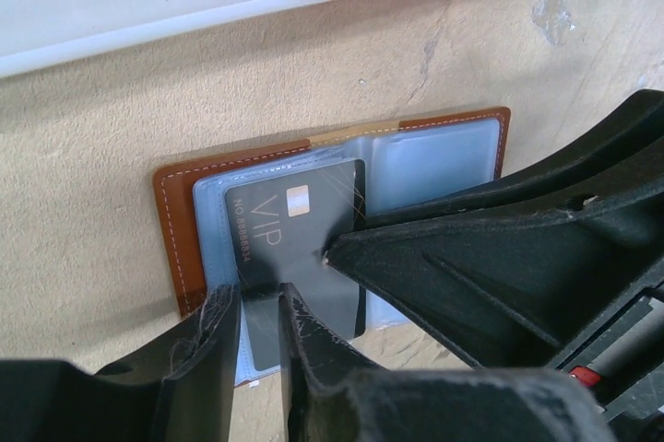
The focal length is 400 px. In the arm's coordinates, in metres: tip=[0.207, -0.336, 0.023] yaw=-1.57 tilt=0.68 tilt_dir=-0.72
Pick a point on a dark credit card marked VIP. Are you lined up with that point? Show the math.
Dark credit card marked VIP: pixel (297, 226)
Going straight down, the gripper lands at: (250, 283)
Error right in the image ≈ 0.019 m
Error up in the image ≈ 0.022 m
Image right, in the arm's axes = (cos(yaw), sin(yaw)) = (cos(-1.57), sin(-1.57)) = (0.001, -1.000)
Image up, in the arm's axes = (-sin(yaw), cos(yaw)) = (1.000, 0.001)
Move = error right × image right + error up × image up = 0.019 × (0.001, -1.000) + 0.022 × (1.000, 0.001) = (0.022, -0.019) m
Target = tip + move = (0.207, -0.336) + (0.022, -0.019) = (0.229, -0.355) m
Distance to move = √(0.022² + (-0.019)²) = 0.029 m
Lined up (within 0.02 m)? 0.029 ≥ 0.02, so no
